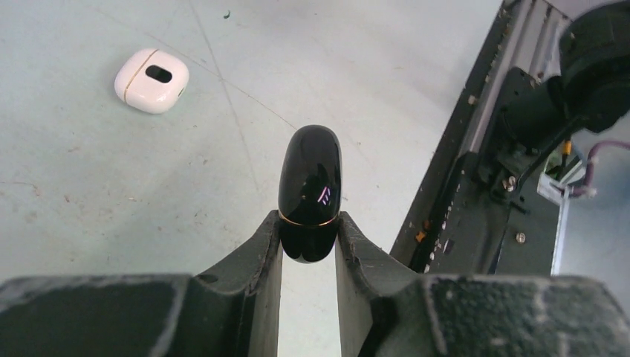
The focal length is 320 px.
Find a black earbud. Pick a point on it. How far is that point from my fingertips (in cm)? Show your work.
Where the fingertips would meet: pixel (312, 217), depth ~ 14.9 cm
Black earbud: pixel (309, 195), depth ~ 11.2 cm
Forward = object depth - fingertip depth = 11.2 - 14.9 = -3.7 cm
Right of the fingertips ~ 0.0 cm
Down from the fingertips ~ -1.2 cm
Distance = sqrt(forward**2 + right**2 + down**2) = sqrt((-3.7)**2 + 0.0**2 + (-1.2)**2) = 3.9 cm
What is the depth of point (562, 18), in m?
0.517
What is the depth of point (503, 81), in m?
0.404
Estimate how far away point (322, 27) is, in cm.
34.9
